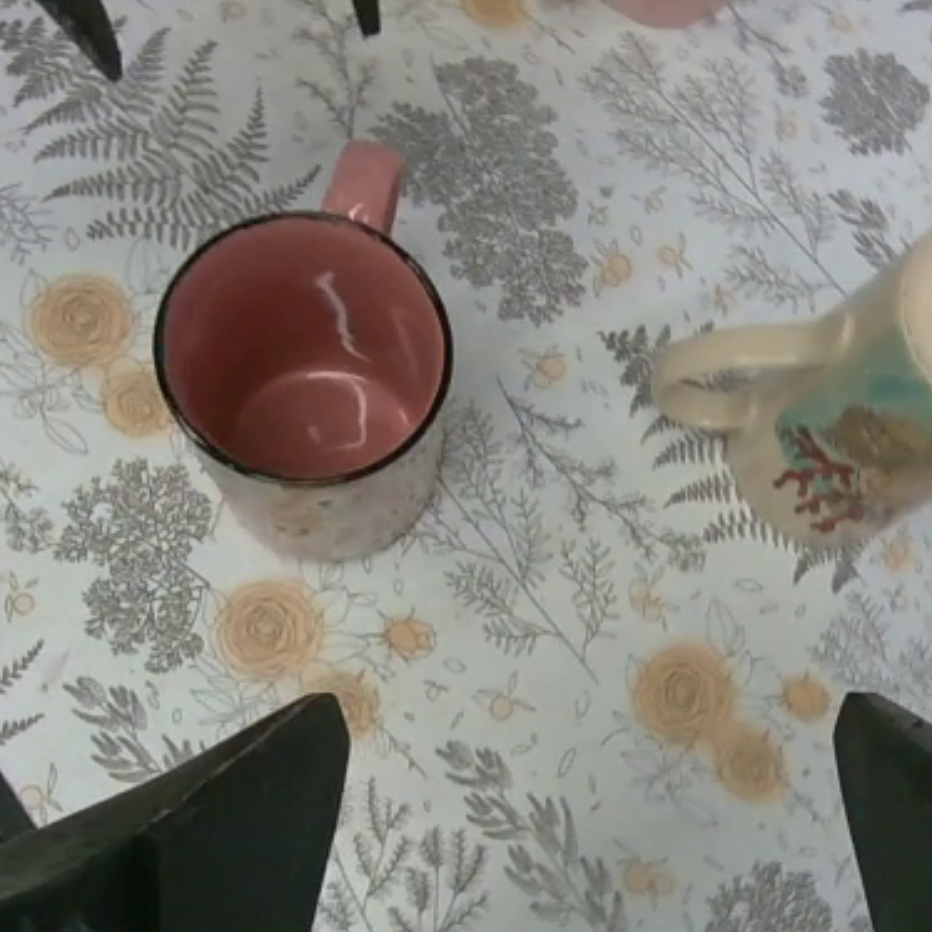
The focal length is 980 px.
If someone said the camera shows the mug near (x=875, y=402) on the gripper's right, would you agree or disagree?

agree

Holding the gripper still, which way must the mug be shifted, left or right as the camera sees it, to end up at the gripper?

left

